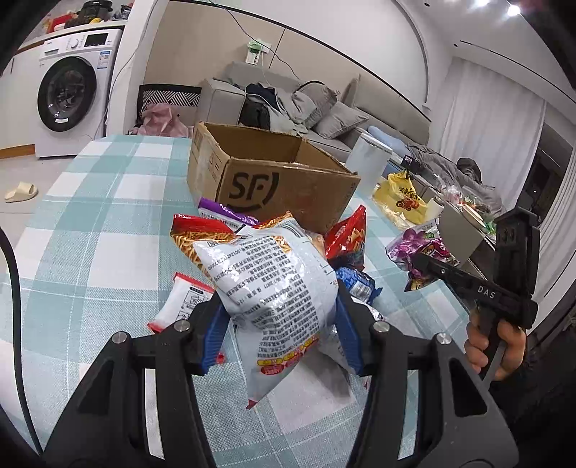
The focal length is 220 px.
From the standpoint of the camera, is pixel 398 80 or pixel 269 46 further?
pixel 398 80

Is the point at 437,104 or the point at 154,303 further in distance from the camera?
the point at 437,104

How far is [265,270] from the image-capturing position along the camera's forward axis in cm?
9.2

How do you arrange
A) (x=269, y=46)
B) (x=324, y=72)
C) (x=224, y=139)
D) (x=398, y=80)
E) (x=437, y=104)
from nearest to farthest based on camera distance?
(x=224, y=139) < (x=269, y=46) < (x=324, y=72) < (x=398, y=80) < (x=437, y=104)

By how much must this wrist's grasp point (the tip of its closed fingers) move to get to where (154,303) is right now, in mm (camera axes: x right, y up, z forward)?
(-116, -37, 38)

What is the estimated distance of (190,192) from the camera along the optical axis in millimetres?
322

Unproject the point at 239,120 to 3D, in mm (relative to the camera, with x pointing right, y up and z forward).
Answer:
(-243, 599, 1161)

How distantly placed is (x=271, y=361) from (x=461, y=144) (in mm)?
3707

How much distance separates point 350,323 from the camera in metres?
0.084

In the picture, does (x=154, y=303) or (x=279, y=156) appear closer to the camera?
(x=154, y=303)

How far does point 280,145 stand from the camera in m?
0.368

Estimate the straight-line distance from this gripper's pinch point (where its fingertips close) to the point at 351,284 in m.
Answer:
0.124

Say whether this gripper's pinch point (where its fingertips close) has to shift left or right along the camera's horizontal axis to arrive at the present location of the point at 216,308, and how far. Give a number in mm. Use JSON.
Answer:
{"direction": "left", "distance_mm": 28}

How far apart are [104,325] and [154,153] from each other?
1.173ft

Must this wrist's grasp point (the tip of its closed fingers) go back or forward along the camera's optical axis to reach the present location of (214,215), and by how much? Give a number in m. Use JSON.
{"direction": "forward", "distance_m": 0.062}

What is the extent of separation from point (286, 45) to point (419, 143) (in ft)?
8.146

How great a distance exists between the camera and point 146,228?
0.233 meters

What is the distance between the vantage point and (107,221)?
213 mm

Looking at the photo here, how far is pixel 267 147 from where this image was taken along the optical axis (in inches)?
14.28

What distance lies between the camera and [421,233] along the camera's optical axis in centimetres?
24.2

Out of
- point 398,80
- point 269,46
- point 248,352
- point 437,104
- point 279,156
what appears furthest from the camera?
point 437,104

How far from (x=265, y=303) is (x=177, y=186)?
30.1cm

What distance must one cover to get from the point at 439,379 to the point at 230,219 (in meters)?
0.190

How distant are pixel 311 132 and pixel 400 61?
1.879 m

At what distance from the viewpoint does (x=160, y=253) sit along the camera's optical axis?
21.6 centimetres

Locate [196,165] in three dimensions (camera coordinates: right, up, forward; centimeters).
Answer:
(-12.0, 8.4, 28.9)

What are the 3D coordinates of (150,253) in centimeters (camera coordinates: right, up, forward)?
(-14.2, -3.1, 20.9)
